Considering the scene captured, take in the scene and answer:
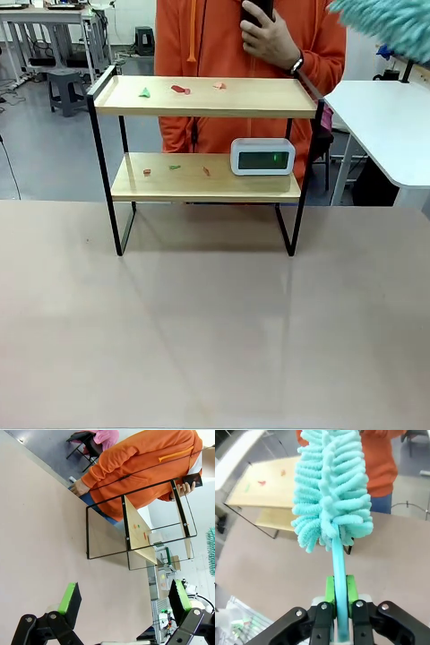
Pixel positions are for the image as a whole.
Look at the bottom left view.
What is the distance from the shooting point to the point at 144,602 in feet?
3.162

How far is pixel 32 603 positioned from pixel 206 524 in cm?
423.1

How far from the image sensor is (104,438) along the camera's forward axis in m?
1.981

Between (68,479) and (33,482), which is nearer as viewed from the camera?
(33,482)

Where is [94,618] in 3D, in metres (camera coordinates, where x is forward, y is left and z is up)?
(0.473, 0.045, -0.258)

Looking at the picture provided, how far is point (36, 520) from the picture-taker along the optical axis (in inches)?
15.15

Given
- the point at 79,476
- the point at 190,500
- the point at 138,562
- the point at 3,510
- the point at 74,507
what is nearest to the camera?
the point at 3,510

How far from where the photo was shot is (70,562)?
1.520ft

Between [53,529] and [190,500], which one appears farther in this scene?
[190,500]

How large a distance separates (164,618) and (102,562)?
5.928 ft

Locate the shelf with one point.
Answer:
(139, 526)

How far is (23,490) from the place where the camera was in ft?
1.195

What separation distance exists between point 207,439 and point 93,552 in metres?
2.659

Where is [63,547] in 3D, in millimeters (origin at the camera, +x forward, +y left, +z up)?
(454, 127, -28)

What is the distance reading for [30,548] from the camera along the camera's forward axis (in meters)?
0.343

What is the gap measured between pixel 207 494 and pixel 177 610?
11.017 feet

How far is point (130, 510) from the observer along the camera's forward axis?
22.29 inches

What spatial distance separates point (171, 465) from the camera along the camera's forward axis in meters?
0.626
